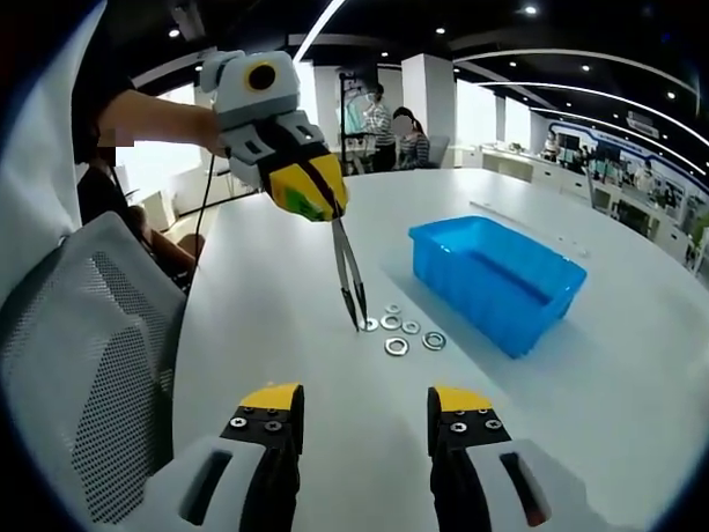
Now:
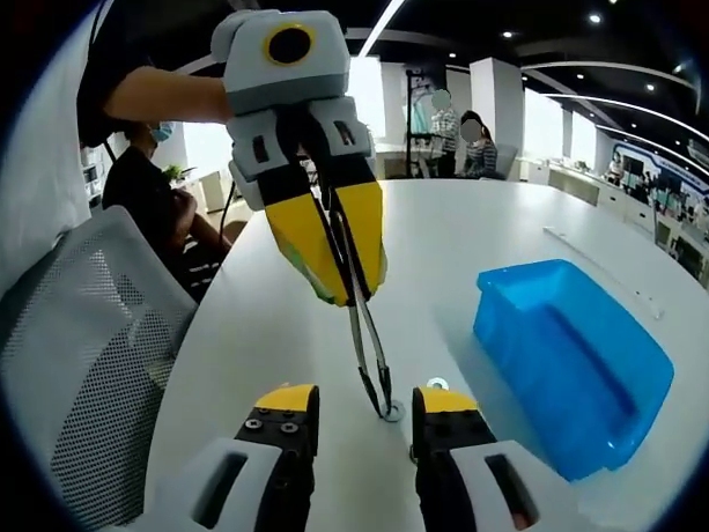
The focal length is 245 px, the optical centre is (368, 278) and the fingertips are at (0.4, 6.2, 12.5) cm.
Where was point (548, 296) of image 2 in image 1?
[472, 244]
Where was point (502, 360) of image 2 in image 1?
[437, 284]
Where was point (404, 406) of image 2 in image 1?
[373, 322]
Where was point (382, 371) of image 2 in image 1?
[358, 287]
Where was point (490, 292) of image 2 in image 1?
[420, 239]
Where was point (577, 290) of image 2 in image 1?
[495, 237]
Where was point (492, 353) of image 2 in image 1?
[428, 281]
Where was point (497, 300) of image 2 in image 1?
[427, 244]
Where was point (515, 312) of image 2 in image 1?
[441, 250]
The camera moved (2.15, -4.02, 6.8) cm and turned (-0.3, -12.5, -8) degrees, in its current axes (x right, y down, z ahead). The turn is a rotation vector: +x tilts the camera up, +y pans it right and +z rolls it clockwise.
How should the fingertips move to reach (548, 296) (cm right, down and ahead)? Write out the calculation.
Match in image 1: (472, 244)
Lens distortion: too large to triangulate
Depth ≈ 19.6 cm
Right of the camera ≈ 18.1 cm
Down from the camera ≈ 1.9 cm
From the fingertips = (right, down, depth) - fingertips = (18.1, 1.9, 19.6) - (0.4, 6.2, 12.5) = (17.7, -4.3, 7.1) cm
Between the fingers? no
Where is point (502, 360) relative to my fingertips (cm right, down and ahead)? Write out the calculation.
Match in image 1: (437, 284)
Lens distortion: too large to triangulate
Depth ≈ 14.9 cm
Right of the camera ≈ 9.6 cm
Down from the camera ≈ 5.9 cm
From the fingertips = (right, down, depth) - fingertips = (9.6, 5.9, 14.9) - (0.4, 6.2, 12.5) = (9.2, -0.3, 2.4) cm
Between the fingers? no
